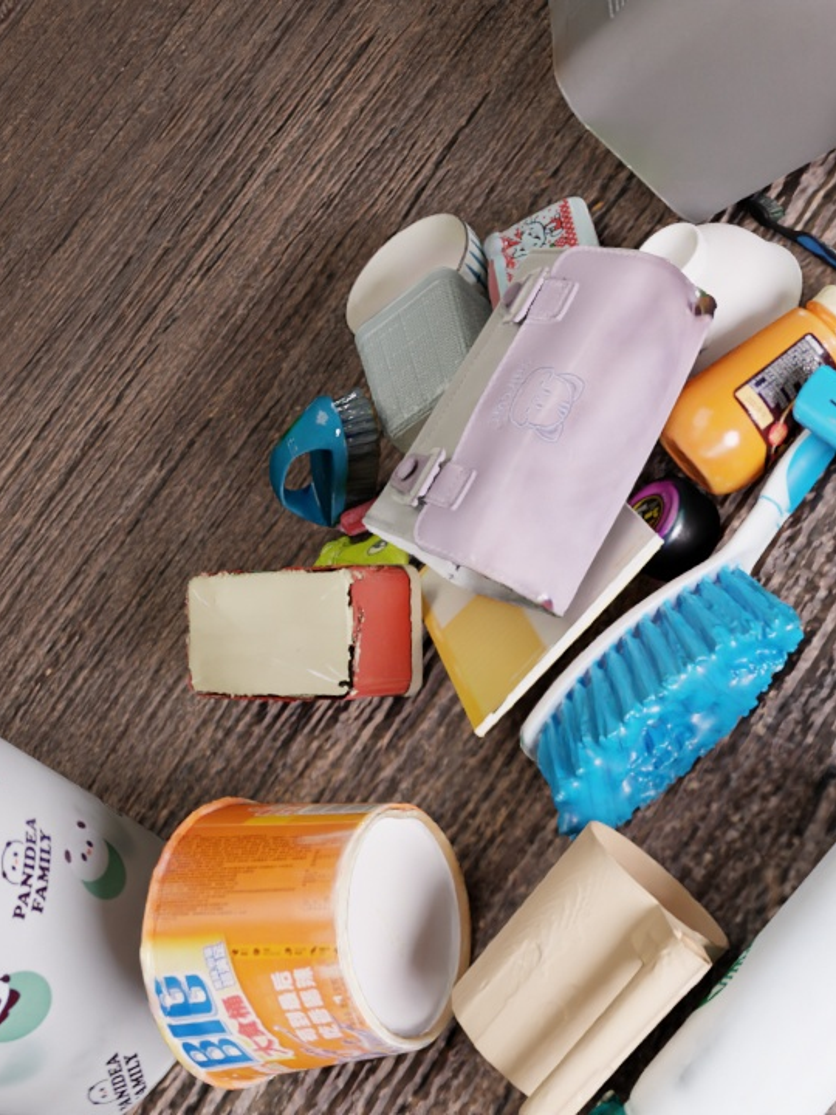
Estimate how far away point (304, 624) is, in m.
0.873
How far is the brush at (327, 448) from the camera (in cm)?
96.0
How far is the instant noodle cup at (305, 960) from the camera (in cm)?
72.9
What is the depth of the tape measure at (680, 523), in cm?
79.4
